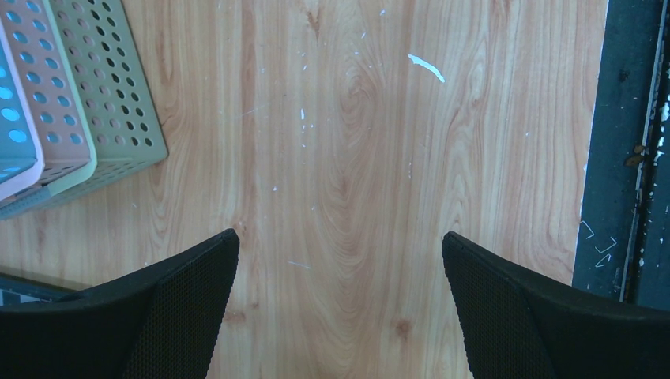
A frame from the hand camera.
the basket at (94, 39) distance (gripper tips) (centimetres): 29.9
